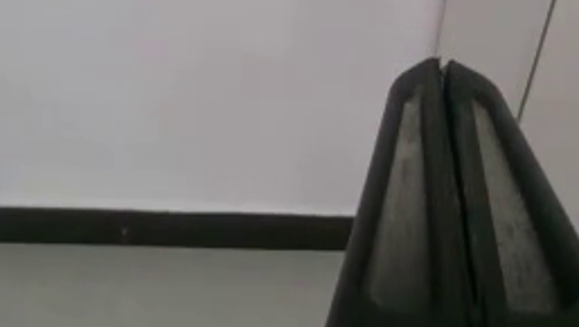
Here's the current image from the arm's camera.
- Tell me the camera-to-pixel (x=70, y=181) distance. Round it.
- 87cm
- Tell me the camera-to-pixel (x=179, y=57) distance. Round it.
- 74cm
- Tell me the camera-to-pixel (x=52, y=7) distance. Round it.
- 71cm
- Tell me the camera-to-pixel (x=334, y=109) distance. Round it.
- 79cm
